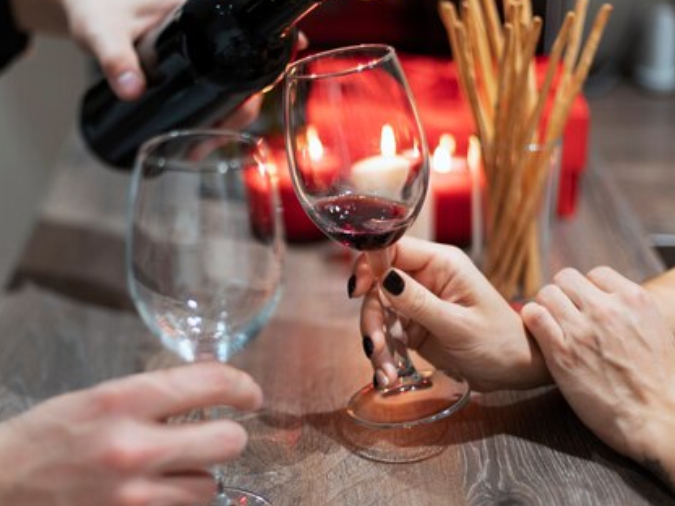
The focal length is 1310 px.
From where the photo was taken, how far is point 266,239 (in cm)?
104

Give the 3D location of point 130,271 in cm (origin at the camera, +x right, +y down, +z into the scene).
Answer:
(-16, 1, 101)

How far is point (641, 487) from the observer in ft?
2.94

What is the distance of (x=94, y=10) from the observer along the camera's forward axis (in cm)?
123

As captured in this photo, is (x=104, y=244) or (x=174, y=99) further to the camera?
(x=104, y=244)

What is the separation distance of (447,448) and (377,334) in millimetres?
100

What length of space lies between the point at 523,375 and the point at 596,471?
0.10m

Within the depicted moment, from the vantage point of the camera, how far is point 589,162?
162 cm

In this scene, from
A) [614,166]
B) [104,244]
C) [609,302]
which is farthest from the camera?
[614,166]

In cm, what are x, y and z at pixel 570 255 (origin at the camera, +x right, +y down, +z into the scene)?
(24, 0, 134)

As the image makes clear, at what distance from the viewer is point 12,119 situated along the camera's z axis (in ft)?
7.16

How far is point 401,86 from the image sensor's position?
0.93 m

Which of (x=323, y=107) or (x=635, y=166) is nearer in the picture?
(x=323, y=107)

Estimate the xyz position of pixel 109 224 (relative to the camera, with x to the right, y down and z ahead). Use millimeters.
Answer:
(-257, -32, 1471)

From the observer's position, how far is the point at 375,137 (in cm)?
95

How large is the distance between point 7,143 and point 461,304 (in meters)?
1.39

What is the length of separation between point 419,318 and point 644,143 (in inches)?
35.4

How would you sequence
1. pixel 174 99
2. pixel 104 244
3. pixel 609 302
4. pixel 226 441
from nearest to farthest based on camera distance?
1. pixel 226 441
2. pixel 609 302
3. pixel 174 99
4. pixel 104 244

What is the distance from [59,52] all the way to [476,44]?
115cm

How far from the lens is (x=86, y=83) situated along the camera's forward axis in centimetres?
217

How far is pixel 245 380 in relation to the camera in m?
0.83

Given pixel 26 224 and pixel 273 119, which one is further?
pixel 26 224

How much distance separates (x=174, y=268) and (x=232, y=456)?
0.26m
